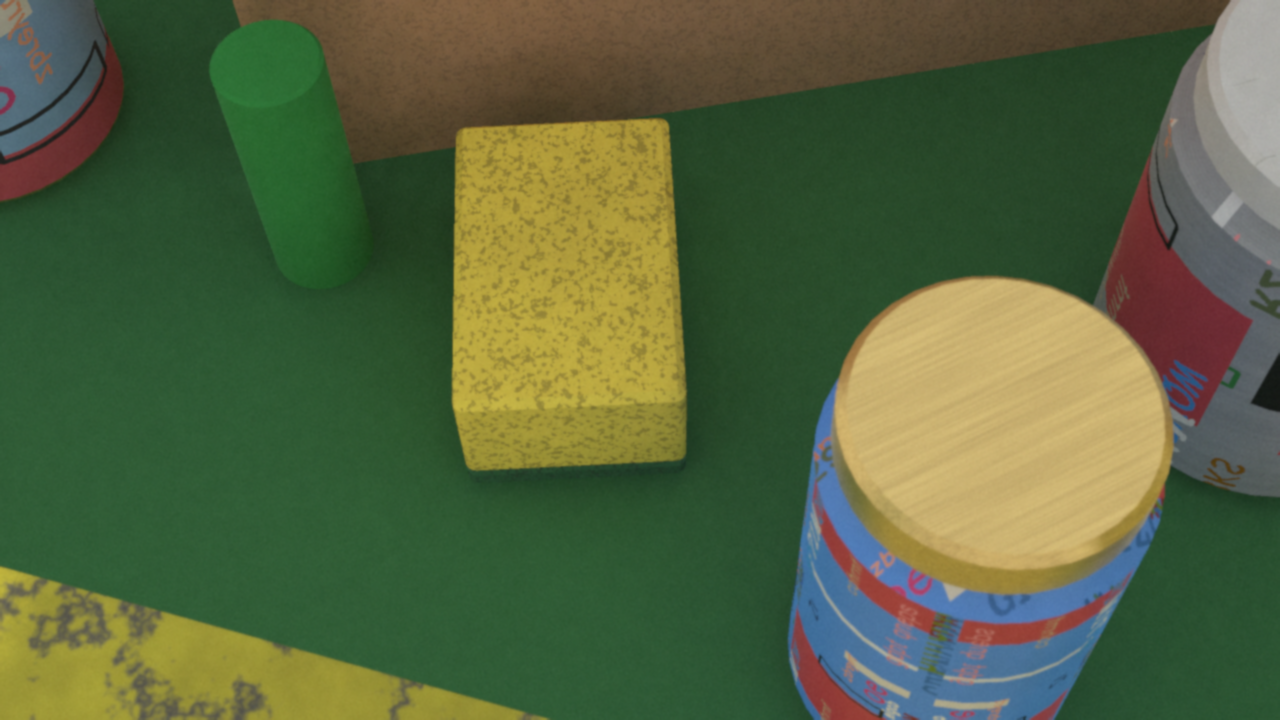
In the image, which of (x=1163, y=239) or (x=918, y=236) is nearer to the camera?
(x=1163, y=239)

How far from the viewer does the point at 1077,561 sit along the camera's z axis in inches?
11.90

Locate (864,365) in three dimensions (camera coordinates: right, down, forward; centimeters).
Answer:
(4.2, 0.1, 32.1)

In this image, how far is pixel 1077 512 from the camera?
0.304 metres

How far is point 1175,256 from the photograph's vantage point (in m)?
0.388

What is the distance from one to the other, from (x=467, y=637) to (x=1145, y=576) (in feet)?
0.553

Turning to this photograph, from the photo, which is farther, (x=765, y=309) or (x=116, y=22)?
(x=116, y=22)

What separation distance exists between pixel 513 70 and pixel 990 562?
0.764ft

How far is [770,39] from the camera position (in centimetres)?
48.8

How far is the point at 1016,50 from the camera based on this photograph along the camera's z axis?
20.22 inches

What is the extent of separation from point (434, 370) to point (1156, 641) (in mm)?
197

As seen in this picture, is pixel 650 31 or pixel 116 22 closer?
pixel 650 31

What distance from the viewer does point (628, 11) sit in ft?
1.534

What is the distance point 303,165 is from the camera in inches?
16.97

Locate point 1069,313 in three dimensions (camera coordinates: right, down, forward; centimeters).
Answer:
(8.1, -0.9, 32.6)

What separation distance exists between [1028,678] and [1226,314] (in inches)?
3.88

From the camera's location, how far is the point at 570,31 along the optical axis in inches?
18.51
